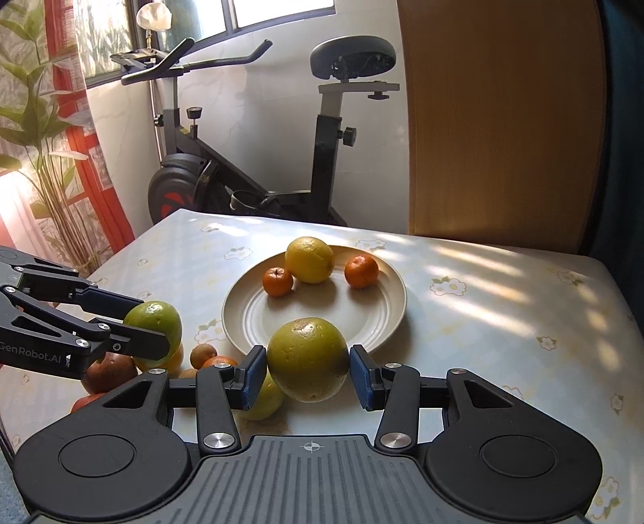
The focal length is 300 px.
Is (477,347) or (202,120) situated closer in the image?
(477,347)

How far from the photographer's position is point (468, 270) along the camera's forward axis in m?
0.353

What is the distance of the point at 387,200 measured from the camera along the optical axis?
1068 mm

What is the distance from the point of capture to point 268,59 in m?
0.872

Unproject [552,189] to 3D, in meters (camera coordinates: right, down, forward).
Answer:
(0.363, -0.139, 0.324)

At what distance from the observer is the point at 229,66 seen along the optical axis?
0.930 metres

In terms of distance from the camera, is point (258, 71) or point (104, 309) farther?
point (258, 71)

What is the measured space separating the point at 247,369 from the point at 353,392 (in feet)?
0.543

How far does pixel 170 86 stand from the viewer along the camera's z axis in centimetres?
77.4

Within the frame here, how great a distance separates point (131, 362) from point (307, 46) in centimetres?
105.7

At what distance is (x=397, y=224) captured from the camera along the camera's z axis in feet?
3.643

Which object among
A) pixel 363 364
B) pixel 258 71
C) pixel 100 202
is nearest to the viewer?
pixel 363 364

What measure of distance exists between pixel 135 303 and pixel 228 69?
1147 millimetres

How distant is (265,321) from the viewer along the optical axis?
0.328 meters

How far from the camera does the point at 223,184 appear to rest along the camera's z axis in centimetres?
98.1

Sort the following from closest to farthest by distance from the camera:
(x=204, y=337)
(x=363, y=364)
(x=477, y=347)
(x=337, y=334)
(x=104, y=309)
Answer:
1. (x=363, y=364)
2. (x=337, y=334)
3. (x=104, y=309)
4. (x=477, y=347)
5. (x=204, y=337)

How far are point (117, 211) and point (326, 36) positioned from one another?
898 millimetres

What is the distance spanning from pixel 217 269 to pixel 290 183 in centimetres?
83.7

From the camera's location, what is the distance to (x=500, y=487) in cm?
3.8

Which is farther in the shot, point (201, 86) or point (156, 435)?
point (201, 86)

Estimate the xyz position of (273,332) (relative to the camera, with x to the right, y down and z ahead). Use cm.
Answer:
(-3.8, 5.2, 31.4)

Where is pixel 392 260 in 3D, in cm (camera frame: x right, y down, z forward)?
(11.1, -3.0, 39.0)

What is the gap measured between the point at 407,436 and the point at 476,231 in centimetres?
45.6
